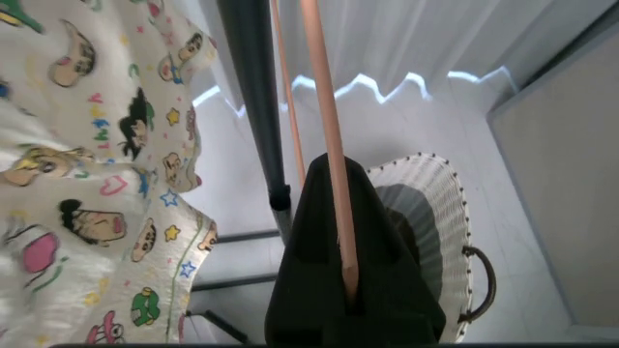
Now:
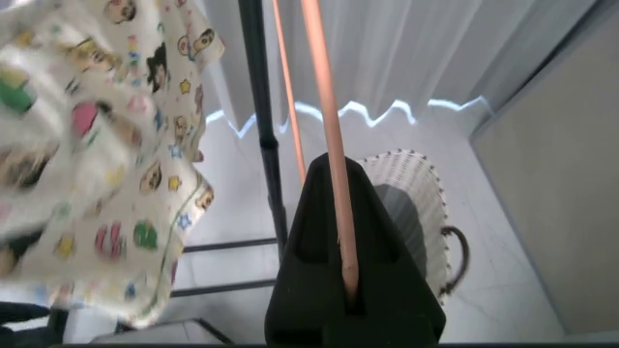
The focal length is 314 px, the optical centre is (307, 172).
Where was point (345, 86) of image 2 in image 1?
[354, 58]
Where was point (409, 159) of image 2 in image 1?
[429, 163]
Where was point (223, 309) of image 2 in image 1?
[233, 303]
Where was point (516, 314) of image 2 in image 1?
[524, 304]
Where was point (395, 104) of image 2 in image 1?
[408, 77]
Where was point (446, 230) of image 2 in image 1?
[468, 250]
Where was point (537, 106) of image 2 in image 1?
[570, 88]
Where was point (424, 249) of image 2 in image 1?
[439, 257]
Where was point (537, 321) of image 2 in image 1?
[544, 310]
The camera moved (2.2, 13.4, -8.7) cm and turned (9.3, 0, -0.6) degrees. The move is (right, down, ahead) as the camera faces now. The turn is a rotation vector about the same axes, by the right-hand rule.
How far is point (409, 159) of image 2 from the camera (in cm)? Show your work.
In image 1: (429, 163)
Lens distortion: small
Corrected for the turn = (429, 163) rotated by (-9.3, 0, 0.6) degrees = (430, 216)
Shift in y = 216 - 159 = 57 px
Pixels from centre = 216 - 172 = 44 px
Depth = (focal length × move down - pixels from centre × move ahead) / shift = (314 × 13.4 - 44 × (-8.7)) / 57 = (4207.6 - (-382.8)) / 57 = 4590.4 / 57 = 80.5 cm
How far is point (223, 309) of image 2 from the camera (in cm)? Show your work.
In image 1: (233, 303)
Lens distortion: small
Corrected for the turn = (233, 303) rotated by (-9.3, 0, 0.6) degrees = (225, 367)
Shift in y = 367 - 309 = 58 px
Pixels from centre = 367 - 172 = 195 px
Depth = (focal length × move down - pixels from centre × move ahead) / shift = (314 × 13.4 - 195 × (-8.7)) / 58 = (4207.6 - (-1696.5)) / 58 = 5904.1 / 58 = 101.8 cm
